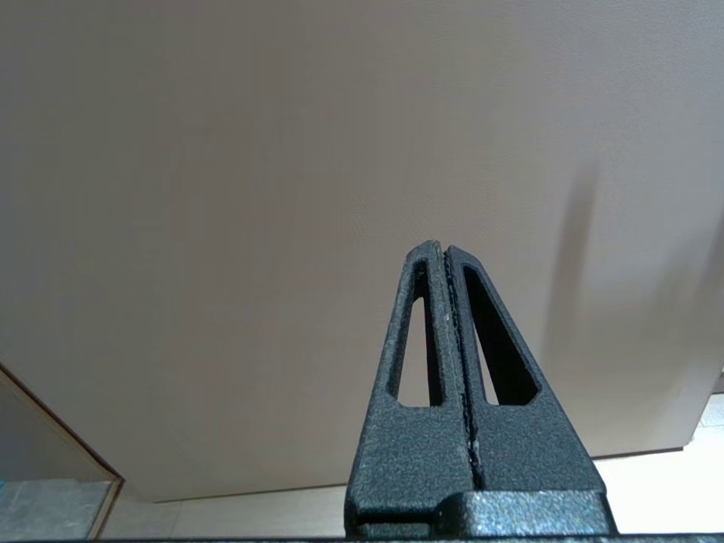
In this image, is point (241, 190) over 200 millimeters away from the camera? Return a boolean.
True

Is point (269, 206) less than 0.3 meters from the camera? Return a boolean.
False

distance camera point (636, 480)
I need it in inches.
29.5 inches.

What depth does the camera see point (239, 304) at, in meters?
0.579 meters.

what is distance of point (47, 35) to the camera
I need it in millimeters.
402 millimeters.

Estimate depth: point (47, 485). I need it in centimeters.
94.7 centimeters.

